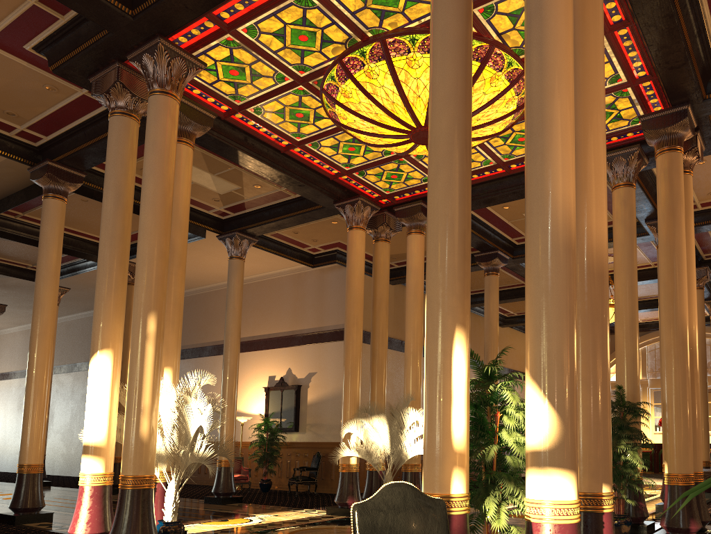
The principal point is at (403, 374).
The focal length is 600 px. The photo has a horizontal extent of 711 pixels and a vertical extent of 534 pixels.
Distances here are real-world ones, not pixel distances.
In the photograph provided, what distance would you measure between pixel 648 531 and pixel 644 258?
30.7 feet

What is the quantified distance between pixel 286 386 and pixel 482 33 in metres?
11.4

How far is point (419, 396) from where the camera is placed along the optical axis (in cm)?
1138

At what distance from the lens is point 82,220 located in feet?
44.4

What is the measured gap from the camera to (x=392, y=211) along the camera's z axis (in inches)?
493

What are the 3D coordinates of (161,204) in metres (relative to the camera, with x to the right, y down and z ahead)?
(-2.82, -1.96, 6.97)

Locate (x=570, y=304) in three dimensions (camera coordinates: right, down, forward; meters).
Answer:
(1.13, -0.47, 4.09)

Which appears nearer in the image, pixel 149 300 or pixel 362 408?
pixel 149 300

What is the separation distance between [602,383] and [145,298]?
5.02 metres

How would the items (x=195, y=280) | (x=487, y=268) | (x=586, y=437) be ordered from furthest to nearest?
(x=195, y=280)
(x=487, y=268)
(x=586, y=437)

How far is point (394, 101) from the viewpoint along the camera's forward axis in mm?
7878

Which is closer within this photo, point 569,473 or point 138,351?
point 569,473

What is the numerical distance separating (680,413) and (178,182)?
24.3ft

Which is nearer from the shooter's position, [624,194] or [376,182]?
[624,194]

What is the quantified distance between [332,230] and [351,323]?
12.2ft

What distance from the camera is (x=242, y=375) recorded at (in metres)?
18.1

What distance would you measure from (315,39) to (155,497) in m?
6.00

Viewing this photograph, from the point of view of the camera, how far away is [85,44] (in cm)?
715

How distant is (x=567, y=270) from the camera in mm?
4110

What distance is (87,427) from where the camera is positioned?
711 centimetres

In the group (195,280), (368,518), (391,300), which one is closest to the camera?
(368,518)

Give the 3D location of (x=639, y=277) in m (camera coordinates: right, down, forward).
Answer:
(6.64, -2.75, 17.02)

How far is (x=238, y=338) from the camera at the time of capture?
13.3 m
